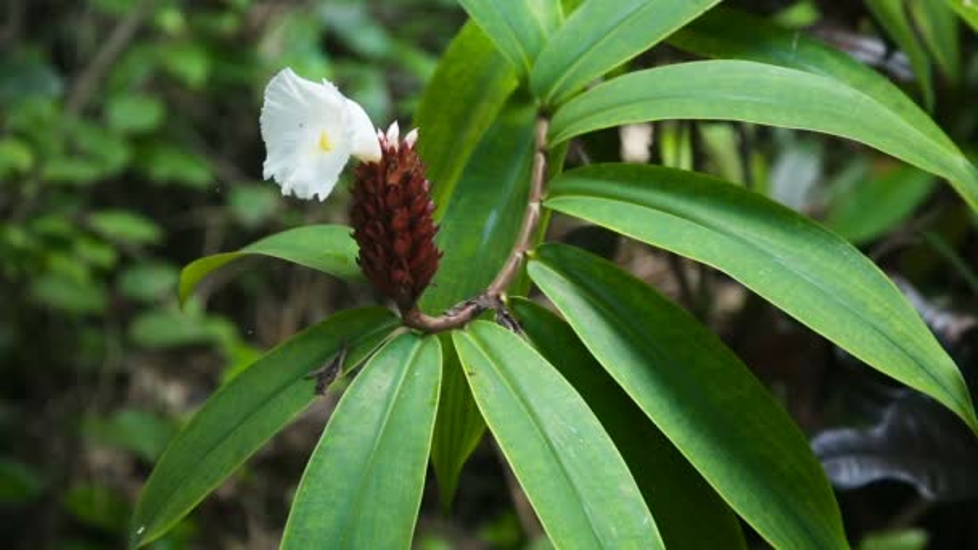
Quick question, how long is the red-brown cone at x=394, y=222?
[A] 12.2 cm [B] 8.4 cm
[B]
Could you estimate how far the glossy green leaf at x=801, y=58 is from the camera?
[A] 187.3 cm [B] 384.6 cm [C] 91.2 cm [D] 44.4 cm
[C]
Estimate the red-brown cone at x=394, y=222's real width, not how big it looks in the image.
[A] 1.8 cm [B] 2.7 cm [C] 3.9 cm
[C]
